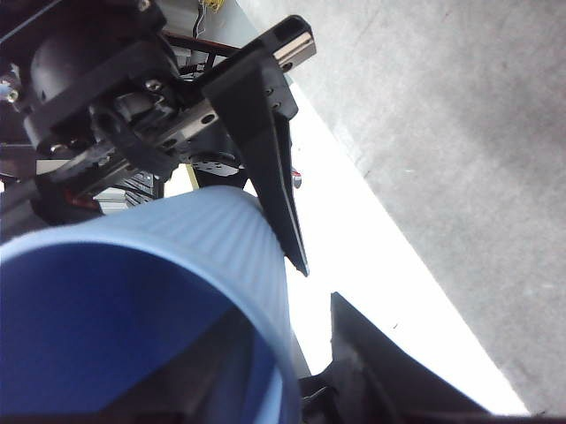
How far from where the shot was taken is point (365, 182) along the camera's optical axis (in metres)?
0.37

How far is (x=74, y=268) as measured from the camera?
0.12 m

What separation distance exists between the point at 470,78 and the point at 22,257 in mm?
286

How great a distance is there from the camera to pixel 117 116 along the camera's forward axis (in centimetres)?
14.7

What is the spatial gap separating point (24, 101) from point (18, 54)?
0.02 metres

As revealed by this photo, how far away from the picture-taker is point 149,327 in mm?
141

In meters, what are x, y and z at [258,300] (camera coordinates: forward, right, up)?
(0.080, -0.006, -0.018)

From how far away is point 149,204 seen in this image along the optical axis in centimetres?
11.0

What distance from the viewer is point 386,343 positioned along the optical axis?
9.2 centimetres

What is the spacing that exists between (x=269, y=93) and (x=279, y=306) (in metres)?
0.10

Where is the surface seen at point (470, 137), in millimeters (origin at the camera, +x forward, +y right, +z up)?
(282, 126, 52)

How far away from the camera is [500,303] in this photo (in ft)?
0.86

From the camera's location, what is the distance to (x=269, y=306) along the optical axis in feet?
0.27

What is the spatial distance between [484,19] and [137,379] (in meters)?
0.30

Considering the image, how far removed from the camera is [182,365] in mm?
83

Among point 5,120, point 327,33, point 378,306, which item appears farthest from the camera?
point 327,33

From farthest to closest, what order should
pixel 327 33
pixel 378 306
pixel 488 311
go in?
pixel 327 33 > pixel 378 306 > pixel 488 311

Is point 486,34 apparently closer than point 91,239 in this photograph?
No

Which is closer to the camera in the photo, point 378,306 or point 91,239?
point 91,239

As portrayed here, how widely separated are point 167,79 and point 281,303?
9.9 cm

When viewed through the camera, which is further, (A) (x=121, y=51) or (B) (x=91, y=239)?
(A) (x=121, y=51)

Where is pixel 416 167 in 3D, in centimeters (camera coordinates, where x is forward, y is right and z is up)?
(32.2, 10.2, 3.5)

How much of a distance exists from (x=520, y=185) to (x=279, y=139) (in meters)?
0.17
